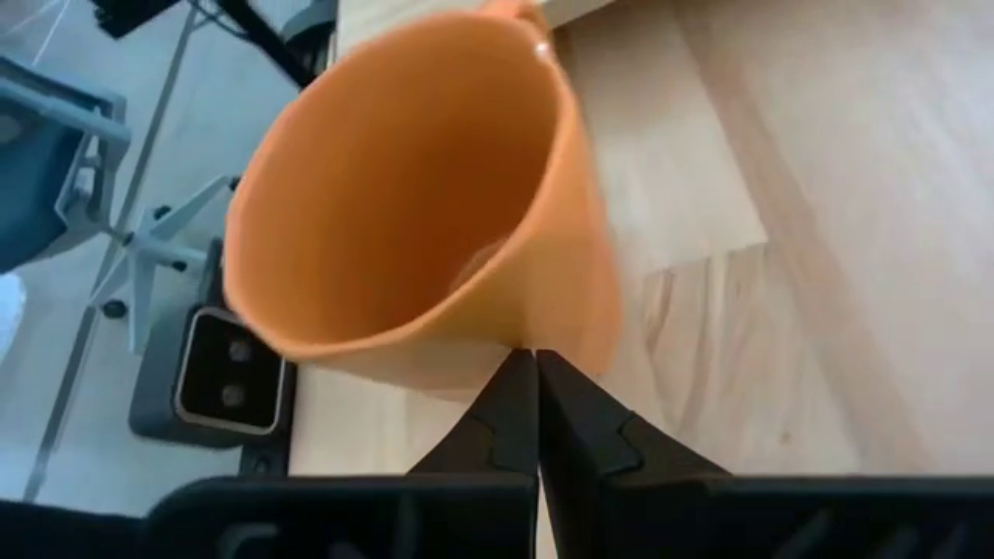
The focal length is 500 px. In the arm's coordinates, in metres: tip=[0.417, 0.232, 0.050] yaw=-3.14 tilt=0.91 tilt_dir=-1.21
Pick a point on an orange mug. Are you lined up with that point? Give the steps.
Orange mug: pixel (415, 233)
Going straight down, the gripper lands at: (541, 367)
Error right in the image ≈ -0.043 m
Error up in the image ≈ 0.053 m
Image right, in the arm's axes = (cos(yaw), sin(yaw)) = (cos(-3.14), sin(-3.14)) = (-1.000, -0.002)
Image up, in the arm's axes = (-sin(yaw), cos(yaw)) = (0.002, -1.000)
Move = error right × image right + error up × image up = -0.043 × (-1.000, -0.002) + 0.053 × (0.002, -1.000) = (0.043, -0.053) m
Goal = tip + move = (0.417, 0.232) + (0.043, -0.053) = (0.460, 0.179) m
Length of the move = √(0.043² + (-0.053)²) = 0.068 m
Lined up (within 0.02 m)? 0.068 ≥ 0.02, so no
